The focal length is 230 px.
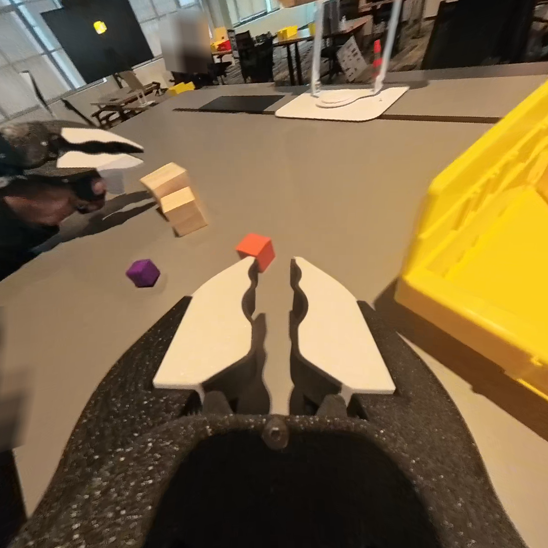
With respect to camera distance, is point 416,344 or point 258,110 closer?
point 416,344

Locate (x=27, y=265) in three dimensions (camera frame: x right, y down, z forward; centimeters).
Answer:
(-35.3, -1.2, 33.0)

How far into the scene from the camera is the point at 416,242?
12.0 centimetres

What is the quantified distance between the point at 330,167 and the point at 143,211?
29.2 centimetres

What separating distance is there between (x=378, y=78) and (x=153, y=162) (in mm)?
463

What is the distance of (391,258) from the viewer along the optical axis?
8.20 inches

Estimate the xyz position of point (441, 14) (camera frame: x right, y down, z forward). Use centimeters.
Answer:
(131.5, -203.5, 180.3)

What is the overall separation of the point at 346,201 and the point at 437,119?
0.239 m

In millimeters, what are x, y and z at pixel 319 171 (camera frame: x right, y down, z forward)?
(64, -145, 325)

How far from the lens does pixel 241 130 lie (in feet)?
1.598

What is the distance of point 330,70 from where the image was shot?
3769 mm

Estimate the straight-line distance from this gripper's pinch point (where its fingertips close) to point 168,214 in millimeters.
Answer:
187

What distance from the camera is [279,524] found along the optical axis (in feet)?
0.124

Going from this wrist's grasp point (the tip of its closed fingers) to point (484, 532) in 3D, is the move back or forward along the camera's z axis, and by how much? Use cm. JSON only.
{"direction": "back", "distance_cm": 10.5}

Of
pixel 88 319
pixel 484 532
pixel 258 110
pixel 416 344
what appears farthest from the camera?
pixel 258 110

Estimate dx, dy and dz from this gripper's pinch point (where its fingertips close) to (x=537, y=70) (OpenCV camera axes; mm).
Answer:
(449, -337, 249)

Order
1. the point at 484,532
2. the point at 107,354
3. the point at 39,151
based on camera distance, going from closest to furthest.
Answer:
1. the point at 484,532
2. the point at 107,354
3. the point at 39,151

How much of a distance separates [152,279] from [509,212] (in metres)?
0.352

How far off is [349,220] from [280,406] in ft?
0.629

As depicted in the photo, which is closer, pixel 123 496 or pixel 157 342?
pixel 123 496

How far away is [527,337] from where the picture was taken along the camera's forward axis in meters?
0.104

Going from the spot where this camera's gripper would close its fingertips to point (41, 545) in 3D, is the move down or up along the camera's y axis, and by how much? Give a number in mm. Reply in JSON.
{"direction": "down", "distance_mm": 55}

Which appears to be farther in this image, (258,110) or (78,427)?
(258,110)

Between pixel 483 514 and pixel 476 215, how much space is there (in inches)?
6.79

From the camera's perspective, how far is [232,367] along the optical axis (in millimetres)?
67

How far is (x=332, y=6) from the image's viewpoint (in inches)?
117.02

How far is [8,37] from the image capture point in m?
4.119
